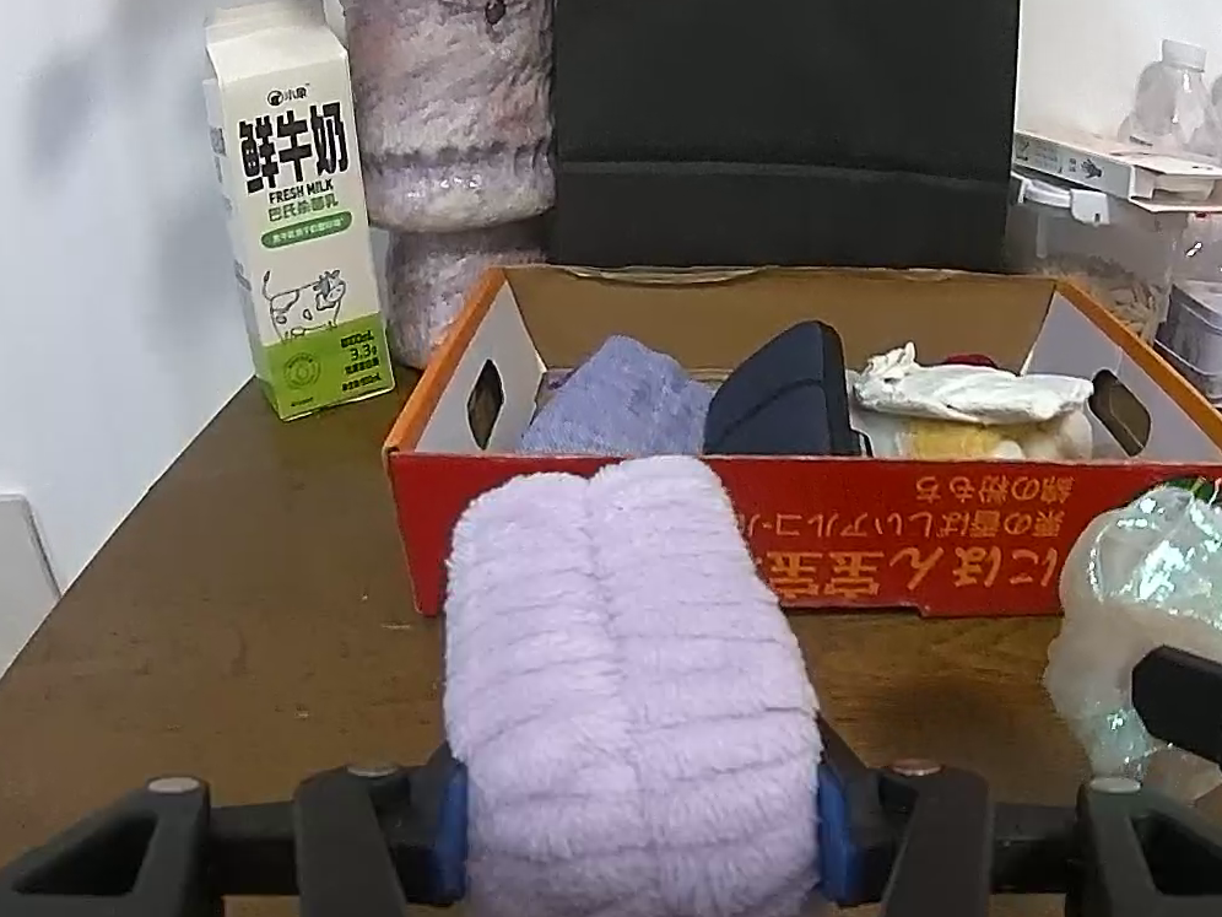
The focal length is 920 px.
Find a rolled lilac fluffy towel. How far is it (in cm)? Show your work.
Pixel: (630, 705)
Opposite edges: (444, 732), (815, 708)
Size in pixels = sqrt((815 - 444)**2 + (732 - 708)**2) = 372 px
Physical size ~ 5.1 cm
Depth = focal length * physical size / size in pixels = 920 * 5.1 / 372 = 12.6 cm
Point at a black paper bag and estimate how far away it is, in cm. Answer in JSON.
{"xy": [782, 53], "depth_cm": 43.8}
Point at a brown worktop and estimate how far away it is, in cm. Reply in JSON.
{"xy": [247, 594], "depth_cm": 35.1}
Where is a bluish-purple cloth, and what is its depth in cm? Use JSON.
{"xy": [622, 411], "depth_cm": 40.5}
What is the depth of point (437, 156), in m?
0.453
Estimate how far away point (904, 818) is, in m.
0.102
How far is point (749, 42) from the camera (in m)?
0.437
